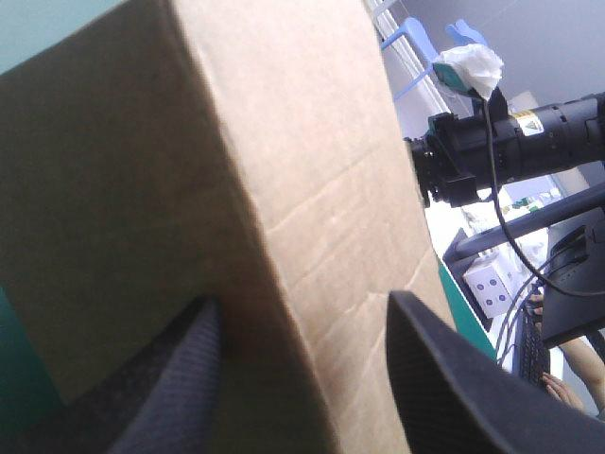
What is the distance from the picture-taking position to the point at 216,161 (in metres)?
0.104

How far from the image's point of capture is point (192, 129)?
10.4 centimetres

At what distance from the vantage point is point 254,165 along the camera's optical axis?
0.364 feet

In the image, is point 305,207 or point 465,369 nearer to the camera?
point 465,369

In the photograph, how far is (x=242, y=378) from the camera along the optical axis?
120mm

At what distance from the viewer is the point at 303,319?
11.6 centimetres

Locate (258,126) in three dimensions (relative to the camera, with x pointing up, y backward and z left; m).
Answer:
(0.019, -0.116, 0.010)

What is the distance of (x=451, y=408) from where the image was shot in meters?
0.076

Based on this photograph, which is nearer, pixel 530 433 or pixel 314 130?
pixel 530 433

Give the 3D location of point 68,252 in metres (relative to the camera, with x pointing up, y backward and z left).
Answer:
(-0.013, -0.128, 0.063)

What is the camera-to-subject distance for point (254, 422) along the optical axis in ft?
0.406

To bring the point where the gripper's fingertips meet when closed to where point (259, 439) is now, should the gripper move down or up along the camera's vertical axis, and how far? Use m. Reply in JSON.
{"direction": "down", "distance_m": 0.031}

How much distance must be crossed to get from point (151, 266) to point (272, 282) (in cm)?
3.3

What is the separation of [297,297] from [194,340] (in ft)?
0.096

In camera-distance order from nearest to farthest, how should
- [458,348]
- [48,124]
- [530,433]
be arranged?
[530,433], [458,348], [48,124]

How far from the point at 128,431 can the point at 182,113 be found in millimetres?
64

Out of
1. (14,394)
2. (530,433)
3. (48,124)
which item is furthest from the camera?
(14,394)

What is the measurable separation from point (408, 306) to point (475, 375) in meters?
0.027

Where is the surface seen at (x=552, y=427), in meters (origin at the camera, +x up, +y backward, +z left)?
(-0.030, -0.063, -0.034)

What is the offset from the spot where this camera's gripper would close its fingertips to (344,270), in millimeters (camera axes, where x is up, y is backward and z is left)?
(11, -22, -12)

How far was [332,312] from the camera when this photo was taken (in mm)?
129

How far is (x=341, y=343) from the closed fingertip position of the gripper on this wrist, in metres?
0.016

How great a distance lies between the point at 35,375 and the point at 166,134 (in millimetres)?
260

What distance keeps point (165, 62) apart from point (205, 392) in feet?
0.236

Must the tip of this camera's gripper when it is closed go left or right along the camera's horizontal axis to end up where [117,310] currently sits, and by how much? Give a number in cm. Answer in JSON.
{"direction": "left", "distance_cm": 5.1}

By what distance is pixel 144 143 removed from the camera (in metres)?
0.109

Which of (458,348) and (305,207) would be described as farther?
(305,207)
